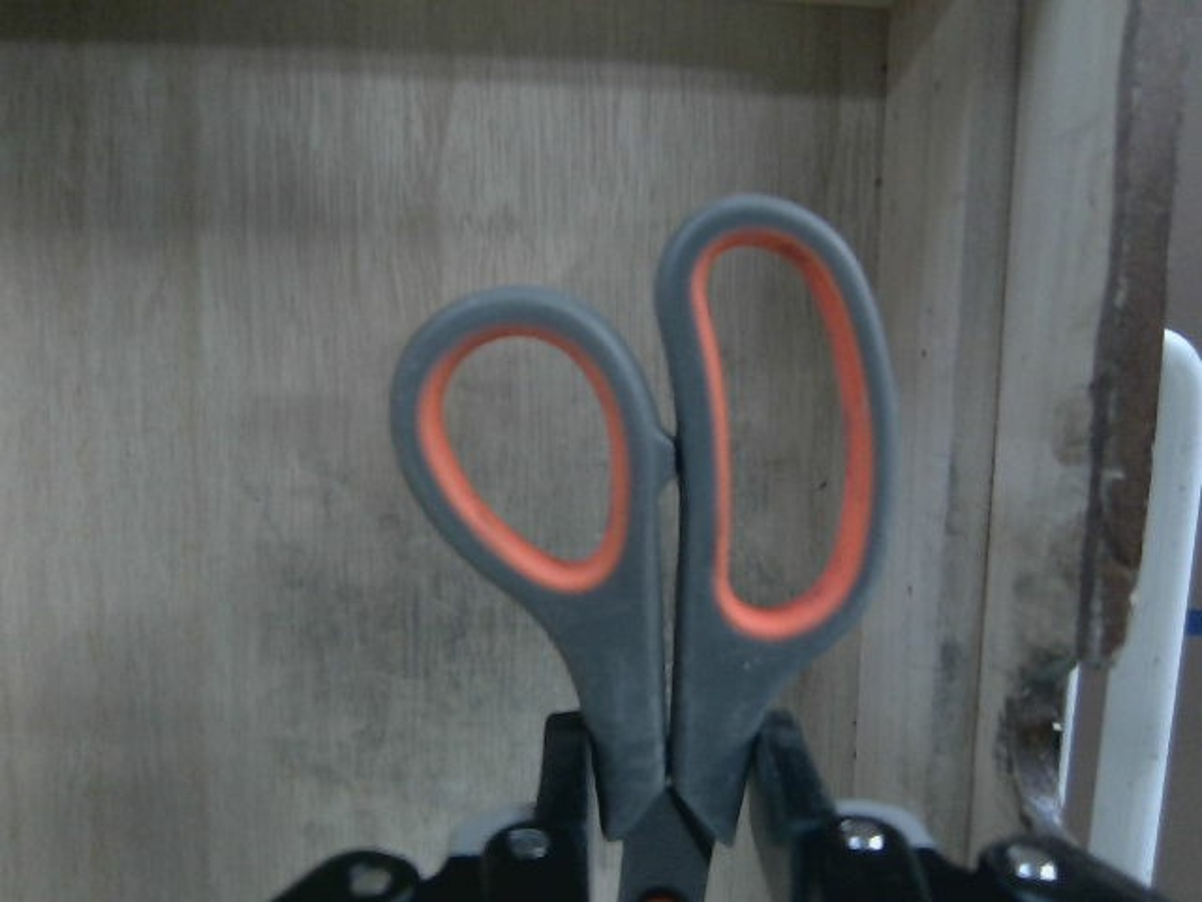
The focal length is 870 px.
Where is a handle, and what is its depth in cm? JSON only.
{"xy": [761, 643], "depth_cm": 14.0}
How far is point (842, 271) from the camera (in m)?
0.138
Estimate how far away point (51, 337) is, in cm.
18.5
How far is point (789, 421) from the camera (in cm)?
20.6
